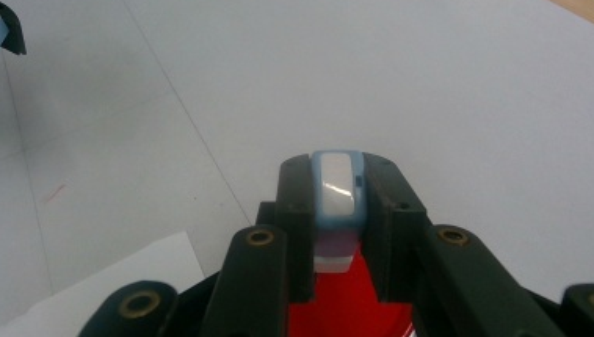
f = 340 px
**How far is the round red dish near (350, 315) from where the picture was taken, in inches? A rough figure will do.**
5

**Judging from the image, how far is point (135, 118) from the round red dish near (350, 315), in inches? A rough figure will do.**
7

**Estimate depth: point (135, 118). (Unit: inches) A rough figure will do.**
8

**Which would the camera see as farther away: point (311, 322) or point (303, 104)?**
point (303, 104)

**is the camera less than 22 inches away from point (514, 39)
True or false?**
True

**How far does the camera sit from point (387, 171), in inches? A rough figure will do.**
4

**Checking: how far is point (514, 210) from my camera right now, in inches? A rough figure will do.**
7

